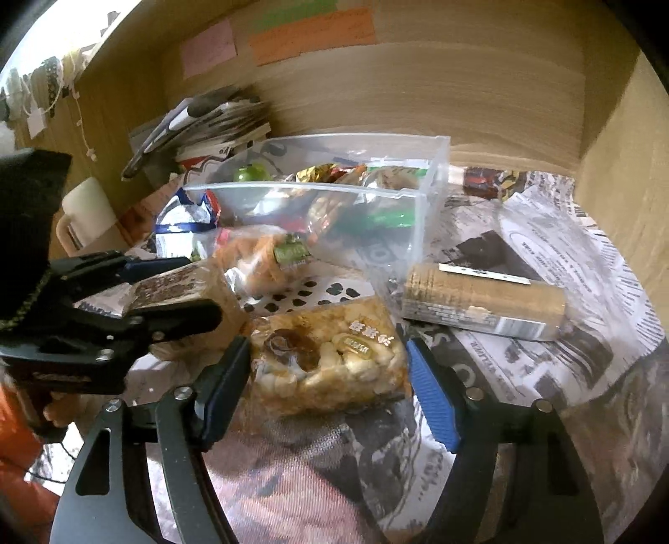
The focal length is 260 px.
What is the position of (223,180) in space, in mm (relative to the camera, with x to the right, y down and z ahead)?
(-130, -121, 291)

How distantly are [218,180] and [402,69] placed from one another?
29.4cm

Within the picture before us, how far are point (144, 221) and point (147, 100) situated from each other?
0.283 m

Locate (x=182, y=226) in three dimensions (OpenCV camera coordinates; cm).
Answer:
(-13.9, -4.8, 21.7)

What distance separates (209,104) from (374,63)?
0.833 ft

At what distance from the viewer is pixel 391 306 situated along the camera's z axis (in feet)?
0.560

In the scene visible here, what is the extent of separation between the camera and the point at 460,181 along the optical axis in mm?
312

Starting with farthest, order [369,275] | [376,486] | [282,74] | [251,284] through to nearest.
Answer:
[282,74]
[369,275]
[251,284]
[376,486]

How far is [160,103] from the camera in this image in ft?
1.277

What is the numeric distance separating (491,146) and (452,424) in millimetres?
383

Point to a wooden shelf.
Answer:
(619, 218)

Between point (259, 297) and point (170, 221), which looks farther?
point (170, 221)

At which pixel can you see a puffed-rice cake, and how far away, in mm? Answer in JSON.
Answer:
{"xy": [330, 360], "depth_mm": 105}

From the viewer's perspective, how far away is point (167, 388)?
0.139 metres

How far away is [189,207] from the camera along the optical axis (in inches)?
8.86

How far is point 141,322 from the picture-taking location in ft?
0.314

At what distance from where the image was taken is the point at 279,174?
379mm

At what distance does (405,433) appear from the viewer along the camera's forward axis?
0.104 meters

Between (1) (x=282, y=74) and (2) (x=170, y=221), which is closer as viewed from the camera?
(2) (x=170, y=221)
